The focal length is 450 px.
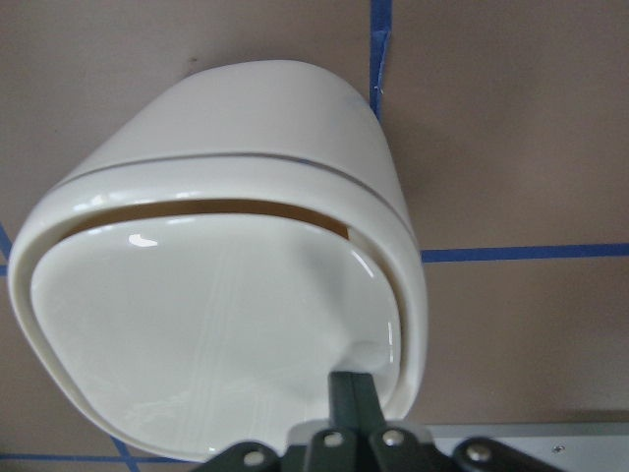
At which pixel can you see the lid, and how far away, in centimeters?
(205,334), 13.3 centimeters

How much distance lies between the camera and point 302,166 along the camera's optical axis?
0.373 ft

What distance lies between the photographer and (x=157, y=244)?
0.368 ft

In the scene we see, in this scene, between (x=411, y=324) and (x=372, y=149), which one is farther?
(x=372, y=149)

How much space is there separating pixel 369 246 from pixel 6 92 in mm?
225

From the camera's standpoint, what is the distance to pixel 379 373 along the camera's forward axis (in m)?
0.144

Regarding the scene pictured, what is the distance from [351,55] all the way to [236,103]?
8.7cm

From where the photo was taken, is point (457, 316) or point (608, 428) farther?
point (608, 428)

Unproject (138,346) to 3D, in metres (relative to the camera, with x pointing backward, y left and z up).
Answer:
(-0.136, 0.055, -0.034)

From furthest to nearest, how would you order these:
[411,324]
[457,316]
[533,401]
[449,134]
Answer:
[533,401]
[457,316]
[449,134]
[411,324]

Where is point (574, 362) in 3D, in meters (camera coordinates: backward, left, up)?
(-0.342, -0.192, -0.098)

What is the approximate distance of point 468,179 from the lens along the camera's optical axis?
0.840 feet

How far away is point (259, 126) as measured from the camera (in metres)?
0.134

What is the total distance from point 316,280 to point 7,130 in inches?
8.80

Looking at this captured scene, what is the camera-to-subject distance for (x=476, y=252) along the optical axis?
0.285 meters

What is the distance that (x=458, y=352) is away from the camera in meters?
0.340

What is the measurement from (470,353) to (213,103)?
0.888 feet

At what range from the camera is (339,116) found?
0.164 meters
